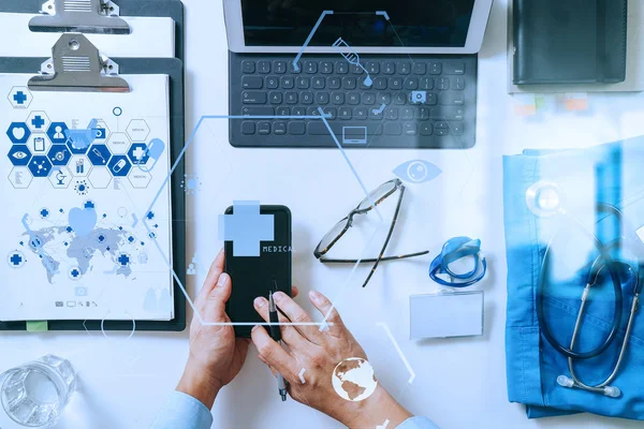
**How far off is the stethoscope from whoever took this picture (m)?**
0.761 m or so.

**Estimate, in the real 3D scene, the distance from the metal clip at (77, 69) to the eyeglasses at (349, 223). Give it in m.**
Close to 0.376 m.

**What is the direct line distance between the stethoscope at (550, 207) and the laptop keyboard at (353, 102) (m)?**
Somewhere around 0.275 m.

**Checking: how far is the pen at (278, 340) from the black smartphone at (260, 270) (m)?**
Somewhere around 0.087 m.

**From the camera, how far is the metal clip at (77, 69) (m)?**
0.736 m from the camera.

